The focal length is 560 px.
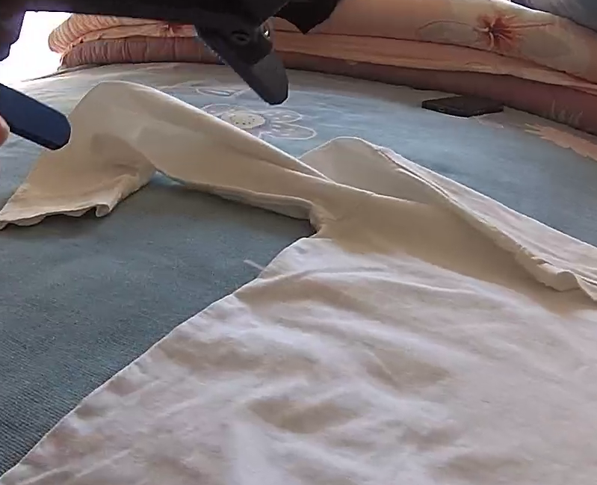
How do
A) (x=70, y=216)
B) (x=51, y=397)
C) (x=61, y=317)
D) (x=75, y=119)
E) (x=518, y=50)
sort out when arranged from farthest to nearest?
(x=518, y=50)
(x=75, y=119)
(x=70, y=216)
(x=61, y=317)
(x=51, y=397)

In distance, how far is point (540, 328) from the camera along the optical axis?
0.883 feet

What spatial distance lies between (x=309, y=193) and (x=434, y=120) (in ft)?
1.339

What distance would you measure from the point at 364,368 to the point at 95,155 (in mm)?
303

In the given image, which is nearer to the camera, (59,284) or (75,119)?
(59,284)

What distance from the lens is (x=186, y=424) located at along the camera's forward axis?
0.618 feet

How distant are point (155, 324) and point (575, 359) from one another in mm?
206

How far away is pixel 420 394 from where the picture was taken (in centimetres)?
21.6

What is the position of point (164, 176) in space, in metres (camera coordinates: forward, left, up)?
(0.431, 0.103, 0.054)

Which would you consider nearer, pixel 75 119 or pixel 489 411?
pixel 489 411

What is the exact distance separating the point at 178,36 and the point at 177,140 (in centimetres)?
85.4

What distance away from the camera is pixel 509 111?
88.5 centimetres

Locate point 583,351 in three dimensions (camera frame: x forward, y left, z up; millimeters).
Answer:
(255, -148, -46)

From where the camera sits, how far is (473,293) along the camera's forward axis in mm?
288

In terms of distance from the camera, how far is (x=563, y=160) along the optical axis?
62.6cm

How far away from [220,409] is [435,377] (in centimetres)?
9.3

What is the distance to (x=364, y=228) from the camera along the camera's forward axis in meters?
0.344

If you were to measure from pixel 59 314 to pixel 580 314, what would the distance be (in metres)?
0.282

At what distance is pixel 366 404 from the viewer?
207mm

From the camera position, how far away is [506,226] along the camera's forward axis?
0.358 meters

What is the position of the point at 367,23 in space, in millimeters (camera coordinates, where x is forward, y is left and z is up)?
(984, -144, 411)

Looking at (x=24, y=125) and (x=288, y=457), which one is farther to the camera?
(x=24, y=125)

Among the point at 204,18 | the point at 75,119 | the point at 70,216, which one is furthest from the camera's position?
the point at 75,119
